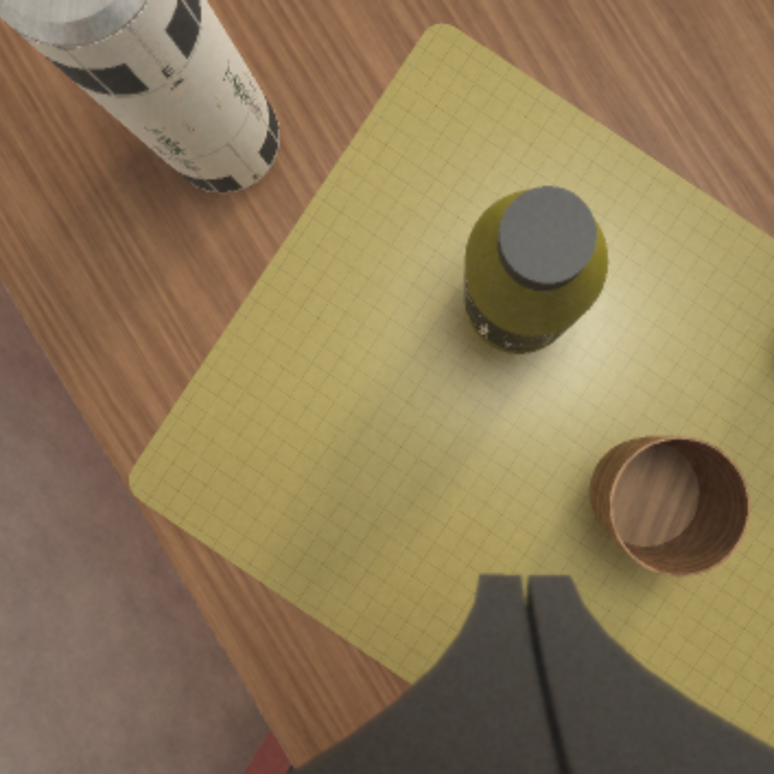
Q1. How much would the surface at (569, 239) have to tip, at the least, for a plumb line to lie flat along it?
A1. 90 degrees

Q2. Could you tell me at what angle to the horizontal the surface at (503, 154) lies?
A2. 0 degrees

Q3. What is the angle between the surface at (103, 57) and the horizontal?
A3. 90 degrees

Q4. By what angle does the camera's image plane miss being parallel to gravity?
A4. 83 degrees

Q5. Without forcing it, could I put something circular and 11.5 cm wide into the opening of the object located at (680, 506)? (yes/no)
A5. no

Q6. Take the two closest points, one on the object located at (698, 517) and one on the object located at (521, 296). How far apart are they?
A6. 5.5 cm

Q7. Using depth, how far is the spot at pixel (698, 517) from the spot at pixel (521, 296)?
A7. 14.8 cm

